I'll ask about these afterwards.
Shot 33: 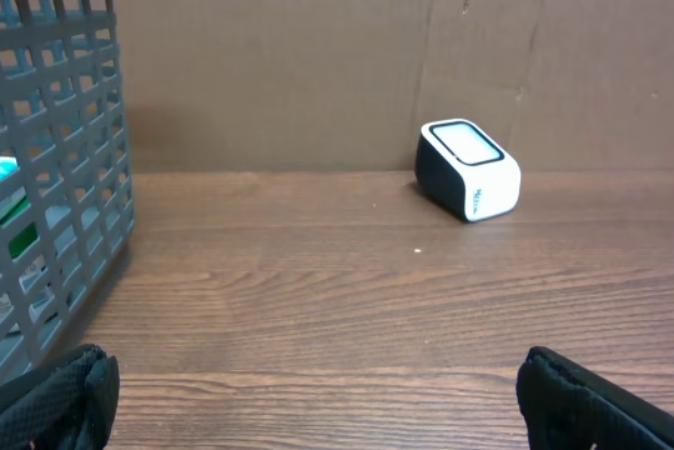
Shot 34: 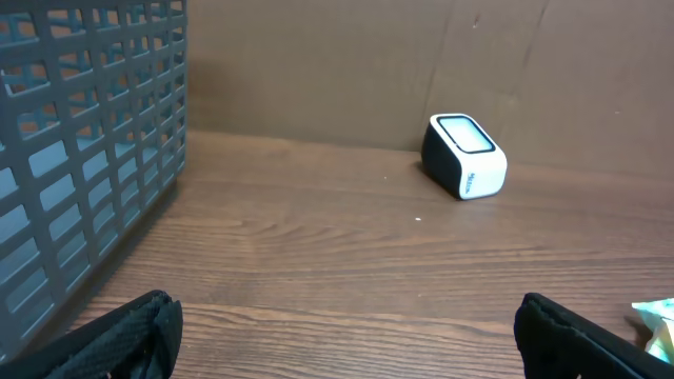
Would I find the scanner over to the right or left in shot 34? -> right
